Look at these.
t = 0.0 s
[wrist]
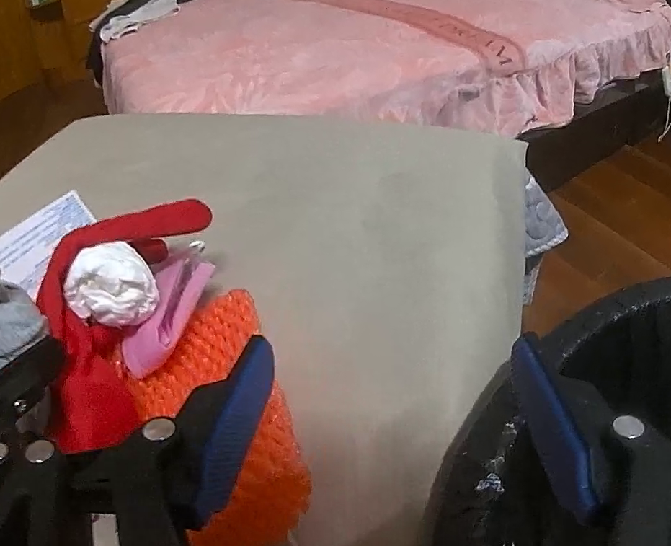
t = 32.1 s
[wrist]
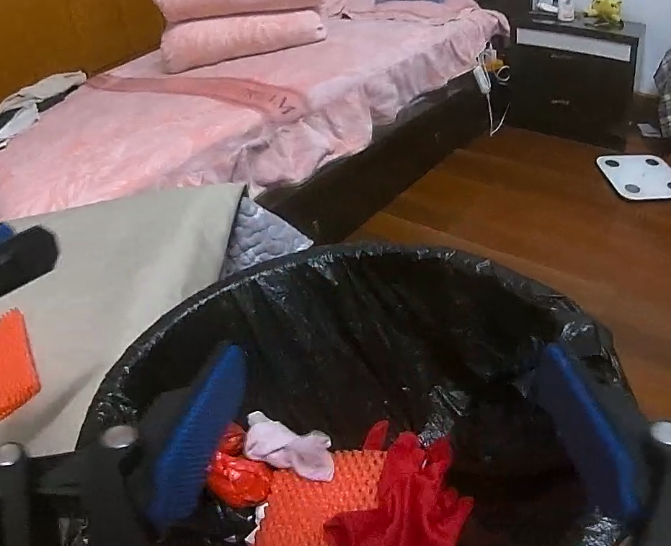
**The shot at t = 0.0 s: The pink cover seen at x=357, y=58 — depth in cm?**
Roughly 71.4 cm.

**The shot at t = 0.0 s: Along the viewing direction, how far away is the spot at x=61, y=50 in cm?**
Roughly 242.4 cm.

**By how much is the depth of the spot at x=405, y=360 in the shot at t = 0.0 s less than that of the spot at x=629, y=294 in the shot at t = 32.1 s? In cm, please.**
66.6 cm.

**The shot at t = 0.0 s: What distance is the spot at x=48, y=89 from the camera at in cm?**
Roughly 253.8 cm.

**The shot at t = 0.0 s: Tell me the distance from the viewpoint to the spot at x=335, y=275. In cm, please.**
Roughly 27.9 cm.

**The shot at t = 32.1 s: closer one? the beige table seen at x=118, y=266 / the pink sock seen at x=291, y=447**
The pink sock.

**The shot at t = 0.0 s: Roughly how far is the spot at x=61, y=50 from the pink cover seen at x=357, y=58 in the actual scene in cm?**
Roughly 289.4 cm.

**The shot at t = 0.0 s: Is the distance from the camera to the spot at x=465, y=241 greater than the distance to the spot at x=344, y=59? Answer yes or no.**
No.

